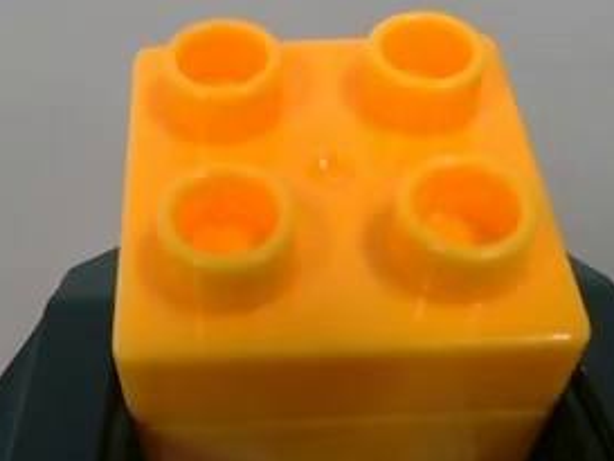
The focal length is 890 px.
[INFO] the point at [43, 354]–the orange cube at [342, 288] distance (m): 0.025
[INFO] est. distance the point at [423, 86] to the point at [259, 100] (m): 0.013
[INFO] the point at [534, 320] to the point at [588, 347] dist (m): 0.010
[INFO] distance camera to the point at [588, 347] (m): 0.074
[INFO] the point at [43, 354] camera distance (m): 0.071
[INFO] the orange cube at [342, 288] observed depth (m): 0.066
